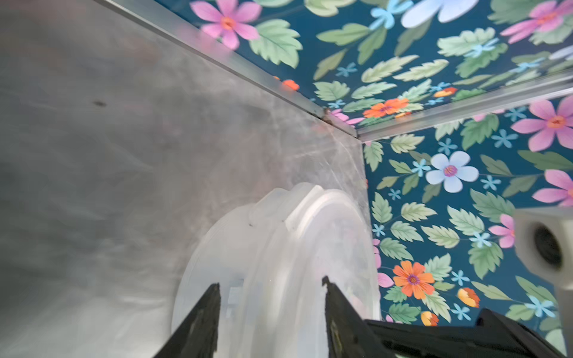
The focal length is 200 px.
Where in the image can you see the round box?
(279,242)

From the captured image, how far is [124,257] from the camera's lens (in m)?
0.111

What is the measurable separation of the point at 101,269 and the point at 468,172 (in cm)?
61.2

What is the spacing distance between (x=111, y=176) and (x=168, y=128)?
46 millimetres

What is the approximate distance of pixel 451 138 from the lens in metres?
0.453

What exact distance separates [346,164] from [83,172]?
390 mm

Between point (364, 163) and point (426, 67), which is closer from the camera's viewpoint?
point (426, 67)

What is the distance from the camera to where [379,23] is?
8.20 inches

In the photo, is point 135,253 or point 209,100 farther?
point 209,100

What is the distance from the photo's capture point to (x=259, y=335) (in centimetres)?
8.5

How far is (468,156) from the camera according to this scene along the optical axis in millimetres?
436

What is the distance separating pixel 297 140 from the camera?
0.271 meters

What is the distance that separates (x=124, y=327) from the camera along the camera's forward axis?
0.108 metres

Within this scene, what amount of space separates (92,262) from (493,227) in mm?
630

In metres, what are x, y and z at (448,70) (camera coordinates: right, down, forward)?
(0.266, -0.160, 0.309)

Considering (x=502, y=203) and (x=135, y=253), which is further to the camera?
(x=502, y=203)

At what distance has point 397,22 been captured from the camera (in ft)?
0.690

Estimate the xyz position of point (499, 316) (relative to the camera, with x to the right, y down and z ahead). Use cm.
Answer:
(12.0, 6.8, 10.7)
